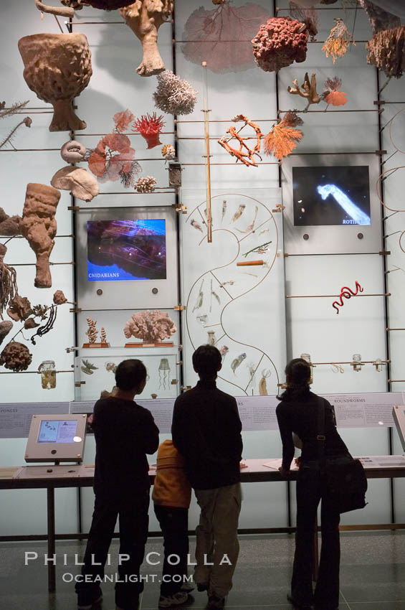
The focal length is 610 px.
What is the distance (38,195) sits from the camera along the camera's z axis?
422 centimetres

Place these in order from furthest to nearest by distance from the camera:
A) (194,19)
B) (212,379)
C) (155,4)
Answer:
(194,19)
(155,4)
(212,379)

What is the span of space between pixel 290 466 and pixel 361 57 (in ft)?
11.5

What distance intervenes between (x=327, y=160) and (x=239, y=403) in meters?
2.19

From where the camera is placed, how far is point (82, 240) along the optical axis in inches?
198

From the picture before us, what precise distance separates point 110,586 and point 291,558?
4.27 ft

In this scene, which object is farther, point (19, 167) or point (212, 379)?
point (19, 167)

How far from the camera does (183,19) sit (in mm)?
5180

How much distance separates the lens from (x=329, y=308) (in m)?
5.16

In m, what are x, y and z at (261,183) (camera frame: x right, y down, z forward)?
(0.50, -1.02, 5.17)

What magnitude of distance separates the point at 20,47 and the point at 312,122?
2474 mm

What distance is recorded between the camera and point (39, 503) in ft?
16.4

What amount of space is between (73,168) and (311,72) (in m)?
2.22

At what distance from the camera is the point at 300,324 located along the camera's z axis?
16.9 feet

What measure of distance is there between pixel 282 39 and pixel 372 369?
106 inches

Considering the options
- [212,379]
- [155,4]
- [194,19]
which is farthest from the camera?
[194,19]

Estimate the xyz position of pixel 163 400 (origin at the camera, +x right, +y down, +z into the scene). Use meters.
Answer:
(-0.29, 0.70, 4.52)

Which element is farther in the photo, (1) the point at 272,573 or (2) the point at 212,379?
(1) the point at 272,573

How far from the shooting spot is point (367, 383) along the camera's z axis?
5125 mm

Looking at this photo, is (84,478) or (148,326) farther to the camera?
(148,326)

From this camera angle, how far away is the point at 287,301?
515 cm

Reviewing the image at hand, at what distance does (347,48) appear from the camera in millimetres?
5164

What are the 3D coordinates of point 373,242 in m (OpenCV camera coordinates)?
(1.43, -0.52, 5.13)
